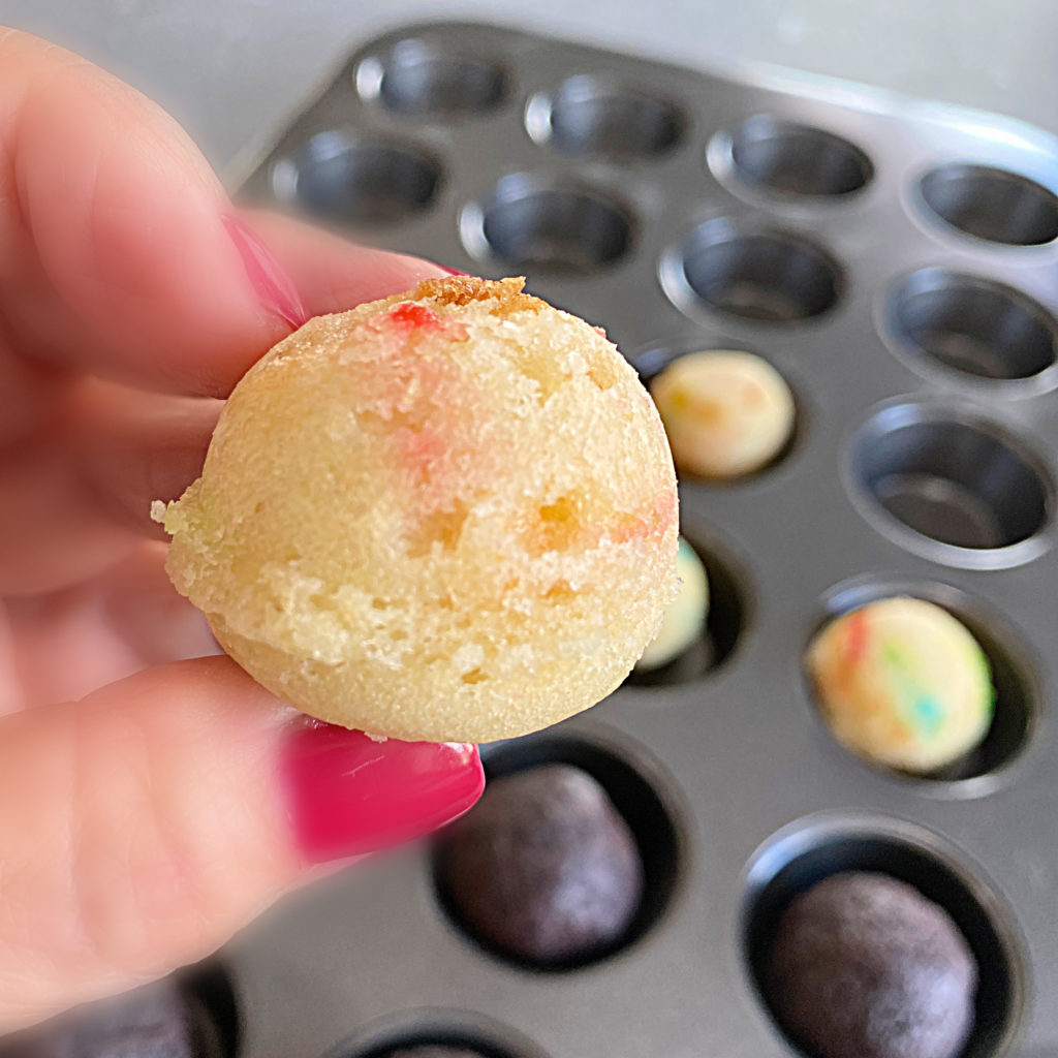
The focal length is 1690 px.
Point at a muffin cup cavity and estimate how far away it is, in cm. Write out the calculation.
Pixel: (628, 806)
Endpoints: (539, 735), (648, 931)
Size in the image = sqrt((648 - 539)**2 + (931 - 735)**2) = 224 px
Real size ~ 4.2 cm
Depth = focal length * real size / size in the image = 1690 * 4.2 / 224 = 31.7 cm
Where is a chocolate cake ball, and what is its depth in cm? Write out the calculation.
Pixel: (542, 866)
Endpoints: (460, 819), (631, 919)
Size in the image = sqrt((631 - 460)**2 + (919 - 819)**2) = 198 px
Real size ~ 3.5 cm
Depth = focal length * real size / size in the image = 1690 * 3.5 / 198 = 29.9 cm
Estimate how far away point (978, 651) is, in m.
0.339
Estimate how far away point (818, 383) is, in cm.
38.6
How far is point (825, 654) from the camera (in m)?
0.332
